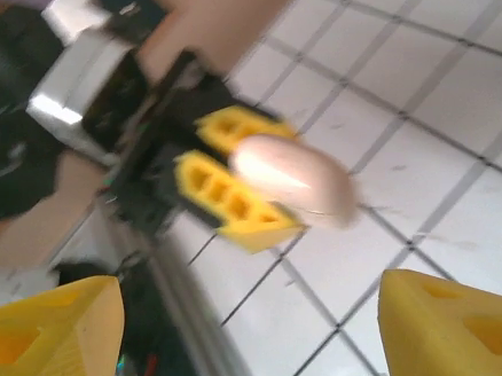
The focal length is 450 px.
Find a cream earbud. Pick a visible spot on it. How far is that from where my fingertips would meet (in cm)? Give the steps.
Where the fingertips would meet: pixel (248, 296), depth ≈ 9.3 cm
Cream earbud: pixel (298, 177), depth ≈ 16.6 cm
Forward = object depth − fingertip depth = 16.6 − 9.3 = 7.3 cm
Right of the fingertips ≈ 2.0 cm
Down from the fingertips ≈ -1.7 cm
Distance = √(forward² + right² + down²) = √(7.3² + 2.0² + (-1.7)²) = 7.8 cm
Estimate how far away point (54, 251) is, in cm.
78.8
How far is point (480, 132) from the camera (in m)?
0.416
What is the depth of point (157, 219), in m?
0.237
